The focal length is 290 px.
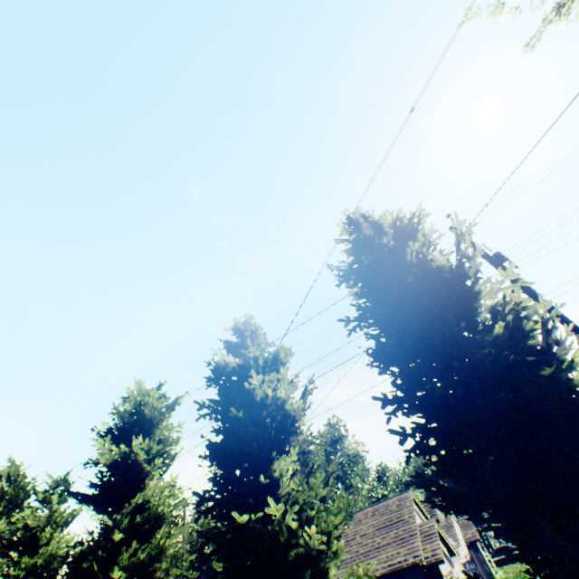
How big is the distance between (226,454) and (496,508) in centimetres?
558

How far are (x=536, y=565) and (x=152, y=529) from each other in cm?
948

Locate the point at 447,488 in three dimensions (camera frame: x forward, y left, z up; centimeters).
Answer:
(559, -305, -383)

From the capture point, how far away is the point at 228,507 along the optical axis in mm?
6727

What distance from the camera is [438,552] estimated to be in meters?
19.8

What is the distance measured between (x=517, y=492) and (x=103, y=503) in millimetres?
10929

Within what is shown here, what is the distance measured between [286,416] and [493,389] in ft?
15.6

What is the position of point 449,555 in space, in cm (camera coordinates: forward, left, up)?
(2261, -1247, -2081)

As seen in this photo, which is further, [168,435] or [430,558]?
[430,558]

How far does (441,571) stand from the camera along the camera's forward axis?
19.4m

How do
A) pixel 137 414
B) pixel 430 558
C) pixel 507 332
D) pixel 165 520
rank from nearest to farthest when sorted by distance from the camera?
pixel 507 332
pixel 165 520
pixel 137 414
pixel 430 558

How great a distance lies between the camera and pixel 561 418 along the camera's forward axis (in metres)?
4.07

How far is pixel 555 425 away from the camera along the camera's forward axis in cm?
412

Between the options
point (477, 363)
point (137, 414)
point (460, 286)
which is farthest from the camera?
point (137, 414)

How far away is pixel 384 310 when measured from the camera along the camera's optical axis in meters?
7.26

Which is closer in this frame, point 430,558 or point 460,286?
point 460,286

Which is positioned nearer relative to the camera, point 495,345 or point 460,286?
point 495,345

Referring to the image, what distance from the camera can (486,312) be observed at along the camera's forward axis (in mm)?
6172

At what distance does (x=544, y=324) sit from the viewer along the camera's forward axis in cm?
525

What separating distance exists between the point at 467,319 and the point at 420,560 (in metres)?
22.8

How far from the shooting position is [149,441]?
11.0 m

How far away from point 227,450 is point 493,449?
563 cm

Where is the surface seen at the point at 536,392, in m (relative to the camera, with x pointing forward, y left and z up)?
(4.62, -3.94, -1.64)
